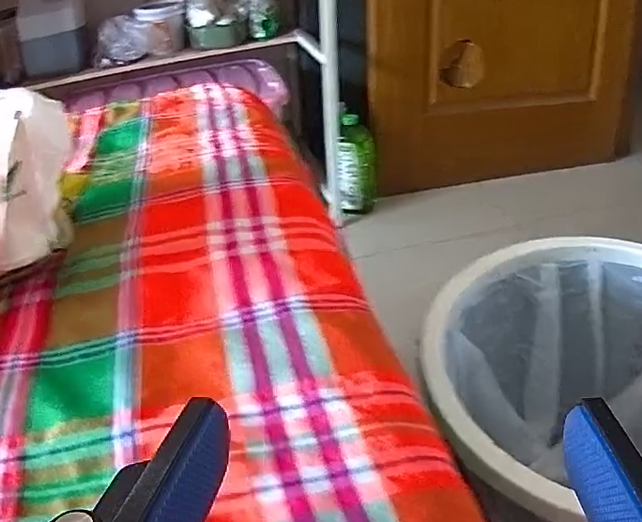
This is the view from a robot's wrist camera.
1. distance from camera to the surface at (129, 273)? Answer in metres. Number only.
0.312
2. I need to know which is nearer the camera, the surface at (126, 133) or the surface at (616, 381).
surface at (616, 381)
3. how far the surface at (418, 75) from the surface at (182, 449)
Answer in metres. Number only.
1.310
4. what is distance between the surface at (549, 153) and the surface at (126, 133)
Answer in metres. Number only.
1.298
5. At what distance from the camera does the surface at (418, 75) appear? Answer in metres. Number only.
1.296
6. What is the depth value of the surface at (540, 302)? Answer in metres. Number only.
0.404
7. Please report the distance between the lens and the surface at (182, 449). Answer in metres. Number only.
0.098
